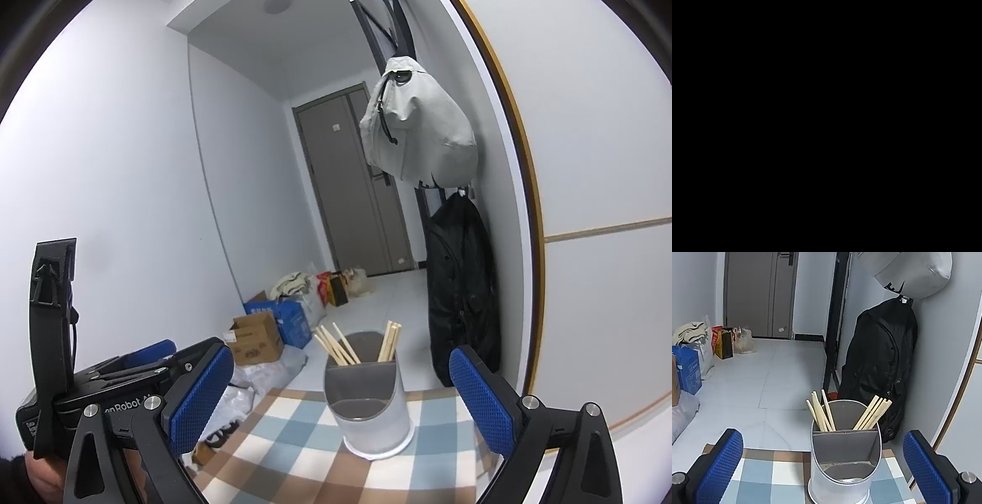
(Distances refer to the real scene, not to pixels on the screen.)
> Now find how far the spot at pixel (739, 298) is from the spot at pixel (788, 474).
Approximately 239 cm
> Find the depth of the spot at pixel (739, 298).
Approximately 230 cm
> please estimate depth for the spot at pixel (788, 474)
Approximately 41 cm
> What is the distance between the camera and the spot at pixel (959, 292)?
Approximately 39 cm
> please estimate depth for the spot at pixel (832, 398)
Approximately 132 cm
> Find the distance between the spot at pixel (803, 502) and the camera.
Approximately 35 cm
